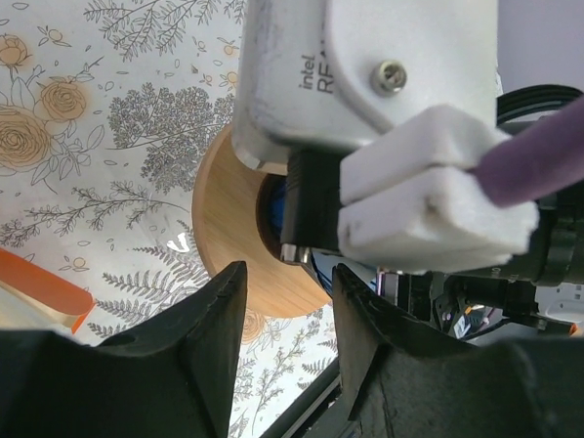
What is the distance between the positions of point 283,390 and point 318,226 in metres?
0.381

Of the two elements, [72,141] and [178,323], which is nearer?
[178,323]

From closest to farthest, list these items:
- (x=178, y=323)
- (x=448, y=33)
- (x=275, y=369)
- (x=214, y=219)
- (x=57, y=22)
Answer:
(x=448, y=33) < (x=178, y=323) < (x=214, y=219) < (x=57, y=22) < (x=275, y=369)

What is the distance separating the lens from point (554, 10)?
2.024 ft

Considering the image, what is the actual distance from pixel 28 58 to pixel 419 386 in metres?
0.308

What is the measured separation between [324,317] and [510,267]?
1.058 feet

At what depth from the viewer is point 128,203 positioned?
11.61 inches

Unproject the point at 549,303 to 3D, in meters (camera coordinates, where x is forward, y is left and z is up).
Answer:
(0.476, -0.325, -0.107)

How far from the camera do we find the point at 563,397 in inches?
1.18

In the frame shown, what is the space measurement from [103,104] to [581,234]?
0.974 ft

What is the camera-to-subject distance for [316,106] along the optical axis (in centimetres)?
6.0

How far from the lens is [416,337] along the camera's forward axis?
76 mm

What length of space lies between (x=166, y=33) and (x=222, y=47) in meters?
0.051

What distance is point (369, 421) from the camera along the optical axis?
0.078 meters

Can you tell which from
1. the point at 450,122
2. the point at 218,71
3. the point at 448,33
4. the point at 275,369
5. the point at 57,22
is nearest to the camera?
the point at 450,122

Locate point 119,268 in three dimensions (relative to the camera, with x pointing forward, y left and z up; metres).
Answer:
(0.292, 0.133, -0.038)

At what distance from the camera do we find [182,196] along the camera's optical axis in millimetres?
322

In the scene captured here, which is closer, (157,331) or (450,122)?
(450,122)

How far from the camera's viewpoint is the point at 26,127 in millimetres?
253

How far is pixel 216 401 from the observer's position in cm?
8.9

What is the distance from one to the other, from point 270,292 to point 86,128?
7.38 inches

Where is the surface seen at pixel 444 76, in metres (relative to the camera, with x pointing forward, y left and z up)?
(0.063, -0.025, 0.024)

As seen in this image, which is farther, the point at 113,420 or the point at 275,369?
the point at 275,369
